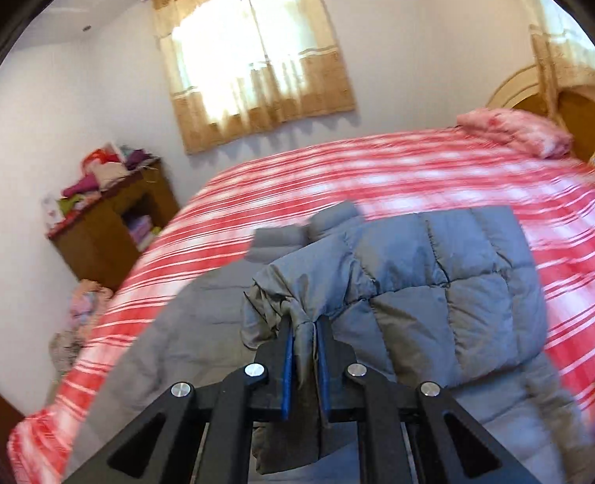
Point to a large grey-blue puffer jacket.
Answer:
[437, 287]

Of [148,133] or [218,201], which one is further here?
[148,133]

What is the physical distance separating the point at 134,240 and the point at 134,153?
882mm

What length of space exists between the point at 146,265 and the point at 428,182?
2.384 ft

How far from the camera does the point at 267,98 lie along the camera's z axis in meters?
1.730

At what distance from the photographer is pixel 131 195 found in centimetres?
157.9

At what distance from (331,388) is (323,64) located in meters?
2.135

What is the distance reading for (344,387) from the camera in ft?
0.211

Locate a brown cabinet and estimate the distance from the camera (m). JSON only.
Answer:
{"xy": [112, 228], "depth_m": 1.316}

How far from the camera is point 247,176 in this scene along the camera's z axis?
95.5 cm

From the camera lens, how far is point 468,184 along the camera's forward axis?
1.537 feet

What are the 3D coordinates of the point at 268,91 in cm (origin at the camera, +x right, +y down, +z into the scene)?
(-23.9, -123.3, 169.3)

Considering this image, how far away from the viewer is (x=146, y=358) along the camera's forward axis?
0.803 feet

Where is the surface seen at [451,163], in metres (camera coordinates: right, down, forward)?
(0.464, -0.248, 0.600)

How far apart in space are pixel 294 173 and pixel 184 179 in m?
1.791

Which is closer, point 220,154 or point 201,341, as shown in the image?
point 201,341

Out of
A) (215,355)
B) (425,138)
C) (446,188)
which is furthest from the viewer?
(425,138)

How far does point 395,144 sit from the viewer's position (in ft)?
2.940

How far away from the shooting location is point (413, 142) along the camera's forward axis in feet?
2.889
